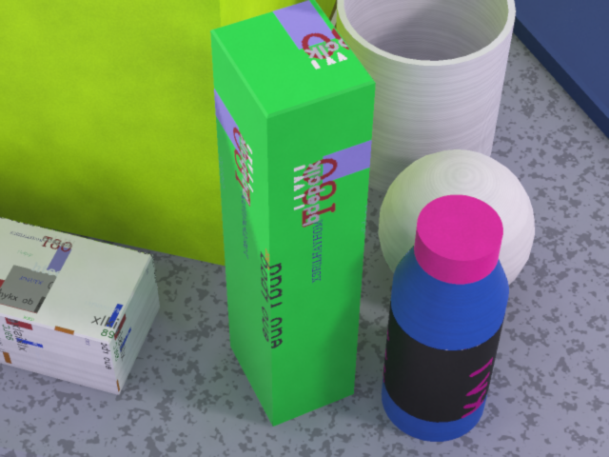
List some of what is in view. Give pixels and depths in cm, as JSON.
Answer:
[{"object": "bottle", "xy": [445, 320], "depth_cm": 45.1}]

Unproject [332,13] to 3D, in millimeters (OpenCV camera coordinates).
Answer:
(15, -114, 676)

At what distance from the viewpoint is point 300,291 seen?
17.83 inches

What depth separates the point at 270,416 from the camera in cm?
51.1

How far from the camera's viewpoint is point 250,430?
1.684 feet

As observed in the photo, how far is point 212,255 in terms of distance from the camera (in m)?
0.563

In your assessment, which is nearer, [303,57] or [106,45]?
[303,57]

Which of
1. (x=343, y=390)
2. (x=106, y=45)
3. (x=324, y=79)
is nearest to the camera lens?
(x=324, y=79)

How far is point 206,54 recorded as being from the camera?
0.470 metres

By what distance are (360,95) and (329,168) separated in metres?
0.030

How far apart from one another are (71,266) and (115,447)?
75 millimetres

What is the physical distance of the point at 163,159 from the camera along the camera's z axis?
522 mm

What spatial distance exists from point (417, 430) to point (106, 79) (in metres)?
0.185

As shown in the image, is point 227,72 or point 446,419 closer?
point 227,72

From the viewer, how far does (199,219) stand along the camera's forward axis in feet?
1.790

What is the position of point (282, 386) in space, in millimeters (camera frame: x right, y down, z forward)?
(-9, 61, 494)

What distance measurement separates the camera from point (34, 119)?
1.719 ft

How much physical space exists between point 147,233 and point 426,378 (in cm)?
15.3
